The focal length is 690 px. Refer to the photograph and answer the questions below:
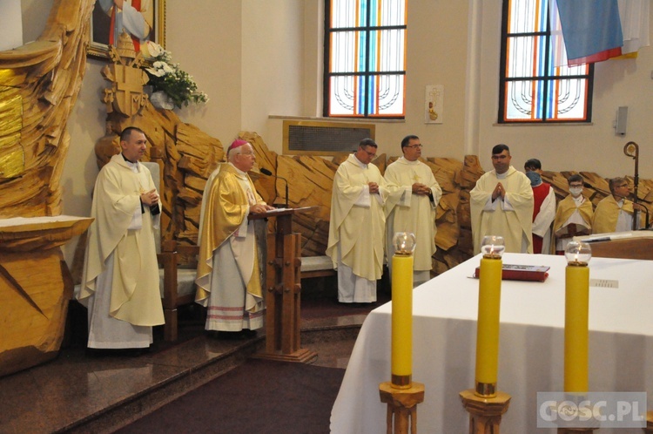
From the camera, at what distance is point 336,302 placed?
7852 mm

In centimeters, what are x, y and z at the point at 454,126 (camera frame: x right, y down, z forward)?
(180, -126, 959)

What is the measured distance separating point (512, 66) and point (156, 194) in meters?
6.64

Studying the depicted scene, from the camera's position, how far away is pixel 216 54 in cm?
822

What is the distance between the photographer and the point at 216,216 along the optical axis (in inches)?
225

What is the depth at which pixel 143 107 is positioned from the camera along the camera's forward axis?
667 cm

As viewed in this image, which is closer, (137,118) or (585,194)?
(137,118)

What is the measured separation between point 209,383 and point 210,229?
4.32 feet

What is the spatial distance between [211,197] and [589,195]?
573 centimetres

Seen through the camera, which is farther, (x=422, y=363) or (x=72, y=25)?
(x=72, y=25)

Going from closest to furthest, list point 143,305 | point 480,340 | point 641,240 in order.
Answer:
1. point 480,340
2. point 641,240
3. point 143,305

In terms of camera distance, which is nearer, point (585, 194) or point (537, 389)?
point (537, 389)

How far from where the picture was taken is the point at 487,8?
32.6 feet

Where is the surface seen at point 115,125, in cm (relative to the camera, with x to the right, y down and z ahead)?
(-196, -84, 636)

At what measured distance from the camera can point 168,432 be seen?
401 cm

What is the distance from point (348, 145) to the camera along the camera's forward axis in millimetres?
9758

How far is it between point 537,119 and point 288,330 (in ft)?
20.0

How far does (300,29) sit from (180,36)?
3.02 m

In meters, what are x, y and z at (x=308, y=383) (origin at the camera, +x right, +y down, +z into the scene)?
(-0.13, 1.22, 5.02)

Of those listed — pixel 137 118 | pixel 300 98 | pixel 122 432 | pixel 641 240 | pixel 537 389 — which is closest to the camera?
pixel 537 389

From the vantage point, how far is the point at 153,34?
7.23m

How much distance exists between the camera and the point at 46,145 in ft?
16.6

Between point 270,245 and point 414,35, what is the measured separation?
535cm
